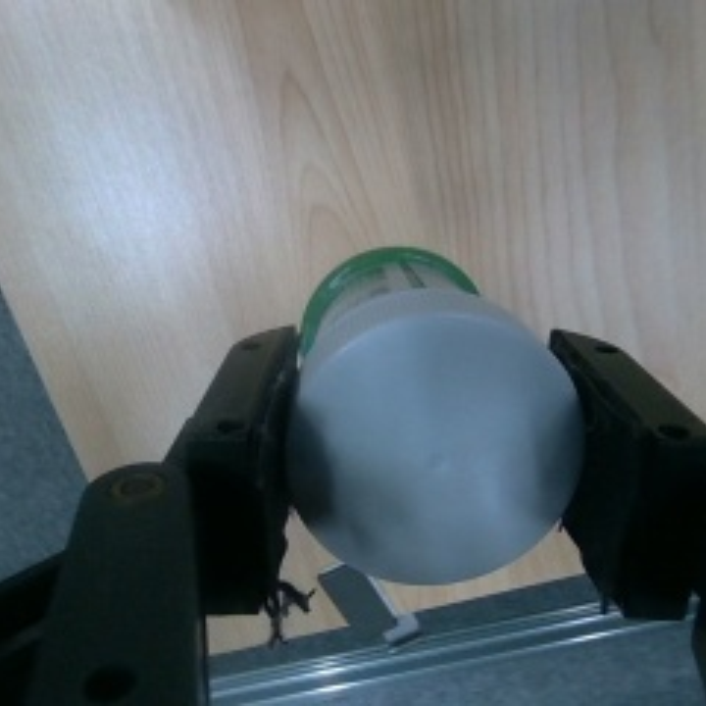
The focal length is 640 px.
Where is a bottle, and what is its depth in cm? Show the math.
Pixel: (433, 460)
Endpoints: (292, 416), (580, 416)
Size in pixels = 580 − 292 = 288 px
Physical size ≈ 3.6 cm
Depth = focal length × physical size ÷ size in pixels = 640 × 3.6 ÷ 288 = 8.0 cm
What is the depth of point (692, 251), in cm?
25.2
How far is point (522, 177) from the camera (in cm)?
23.8
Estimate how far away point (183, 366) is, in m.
0.26
